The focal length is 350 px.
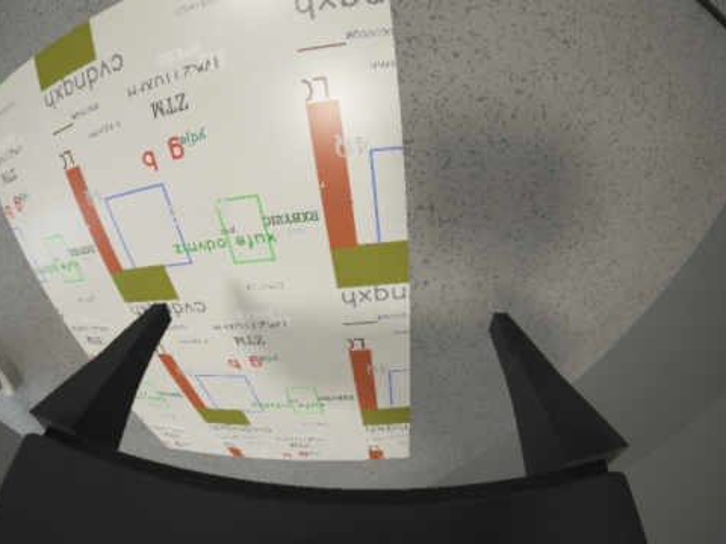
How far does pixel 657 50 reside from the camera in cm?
7.9

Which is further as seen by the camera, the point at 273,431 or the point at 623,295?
the point at 273,431

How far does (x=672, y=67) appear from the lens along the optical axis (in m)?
0.081

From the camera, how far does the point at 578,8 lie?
0.250ft

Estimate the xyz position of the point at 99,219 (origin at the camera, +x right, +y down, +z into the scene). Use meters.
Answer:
(-0.117, -0.023, 0.121)

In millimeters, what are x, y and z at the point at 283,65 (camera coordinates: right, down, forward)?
(-24, -64, 92)

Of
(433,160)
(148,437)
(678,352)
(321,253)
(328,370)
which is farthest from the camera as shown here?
(678,352)

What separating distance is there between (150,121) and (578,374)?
0.257 metres

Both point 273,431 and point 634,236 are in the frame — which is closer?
point 634,236

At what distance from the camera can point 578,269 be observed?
0.450ft

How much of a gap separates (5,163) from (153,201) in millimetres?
101

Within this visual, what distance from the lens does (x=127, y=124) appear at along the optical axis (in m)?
0.099

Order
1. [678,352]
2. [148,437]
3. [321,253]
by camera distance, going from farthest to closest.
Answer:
[678,352] → [148,437] → [321,253]

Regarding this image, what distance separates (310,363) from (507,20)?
0.170 metres

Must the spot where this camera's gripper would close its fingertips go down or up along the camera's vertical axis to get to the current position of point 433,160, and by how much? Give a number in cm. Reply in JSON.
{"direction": "up", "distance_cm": 5.2}

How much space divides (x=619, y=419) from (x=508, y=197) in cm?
288.3

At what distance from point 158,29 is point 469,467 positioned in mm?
2729

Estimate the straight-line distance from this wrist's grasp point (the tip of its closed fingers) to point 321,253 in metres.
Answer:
0.038

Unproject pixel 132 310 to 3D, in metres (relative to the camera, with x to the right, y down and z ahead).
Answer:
(-0.120, 0.020, 0.151)

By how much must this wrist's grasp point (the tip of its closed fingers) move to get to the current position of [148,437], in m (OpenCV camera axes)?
(-0.177, 0.133, 0.140)

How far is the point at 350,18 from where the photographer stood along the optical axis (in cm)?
8.4

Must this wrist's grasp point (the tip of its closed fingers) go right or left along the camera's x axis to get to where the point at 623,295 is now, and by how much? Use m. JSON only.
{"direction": "right", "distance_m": 0.150}

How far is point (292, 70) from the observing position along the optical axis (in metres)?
0.093

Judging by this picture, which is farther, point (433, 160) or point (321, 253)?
point (321, 253)

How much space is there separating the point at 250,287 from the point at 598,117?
156mm

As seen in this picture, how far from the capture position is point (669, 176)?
10.8cm

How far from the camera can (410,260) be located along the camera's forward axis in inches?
5.30
